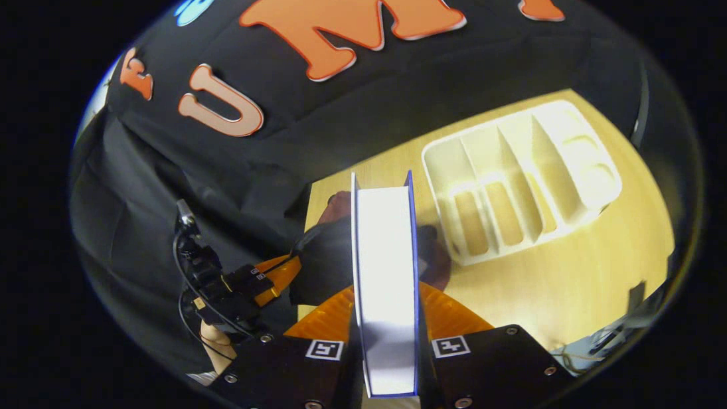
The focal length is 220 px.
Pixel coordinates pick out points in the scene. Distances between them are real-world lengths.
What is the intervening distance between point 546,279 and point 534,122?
0.365 meters

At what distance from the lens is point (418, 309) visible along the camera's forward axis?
10.3 cm

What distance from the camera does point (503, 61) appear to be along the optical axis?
0.311 meters

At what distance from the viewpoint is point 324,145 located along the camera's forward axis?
627 mm

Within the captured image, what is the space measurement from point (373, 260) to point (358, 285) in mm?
19

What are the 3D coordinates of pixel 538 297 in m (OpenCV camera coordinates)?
(0.344, 0.218, 0.280)

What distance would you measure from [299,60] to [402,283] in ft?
1.520

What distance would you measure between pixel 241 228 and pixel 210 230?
0.153 metres

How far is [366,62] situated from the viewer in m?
0.346

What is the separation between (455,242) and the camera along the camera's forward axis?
43.5cm

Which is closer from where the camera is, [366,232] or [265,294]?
[366,232]

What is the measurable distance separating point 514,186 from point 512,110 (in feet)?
1.131

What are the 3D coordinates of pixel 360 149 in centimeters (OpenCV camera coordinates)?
(-1.0, -20.6, 68.1)

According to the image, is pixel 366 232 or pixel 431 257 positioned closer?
pixel 366 232

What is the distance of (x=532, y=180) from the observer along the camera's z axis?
0.397 metres

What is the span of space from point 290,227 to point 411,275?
80.6 cm

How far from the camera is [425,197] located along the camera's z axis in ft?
1.832

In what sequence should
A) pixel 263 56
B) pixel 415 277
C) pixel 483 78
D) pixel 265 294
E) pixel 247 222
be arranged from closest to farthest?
1. pixel 415 277
2. pixel 265 294
3. pixel 263 56
4. pixel 483 78
5. pixel 247 222

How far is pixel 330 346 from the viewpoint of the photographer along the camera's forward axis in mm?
67

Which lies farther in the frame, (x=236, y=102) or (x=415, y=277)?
(x=236, y=102)

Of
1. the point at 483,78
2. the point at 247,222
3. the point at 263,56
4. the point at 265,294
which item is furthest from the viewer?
the point at 247,222

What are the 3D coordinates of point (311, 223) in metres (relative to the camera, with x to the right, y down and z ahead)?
(-0.201, 0.083, 0.797)

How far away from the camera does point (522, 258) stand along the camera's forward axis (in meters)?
0.341
